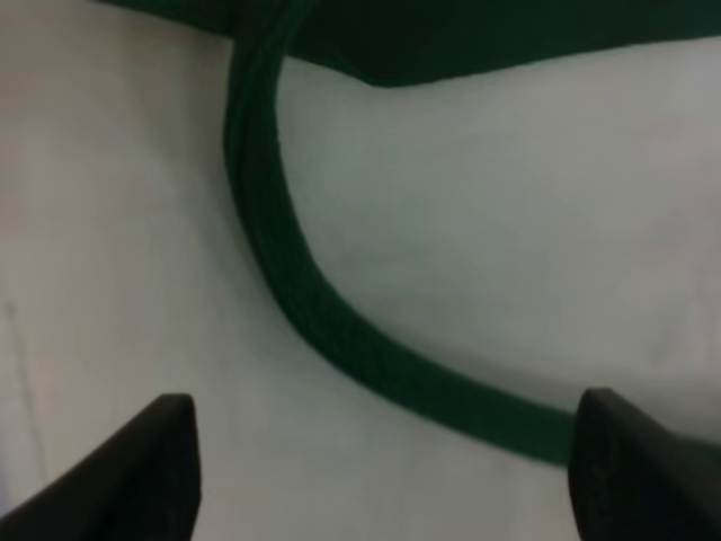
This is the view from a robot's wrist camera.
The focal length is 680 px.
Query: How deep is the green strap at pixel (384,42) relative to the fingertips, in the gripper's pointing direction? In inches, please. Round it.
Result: 4
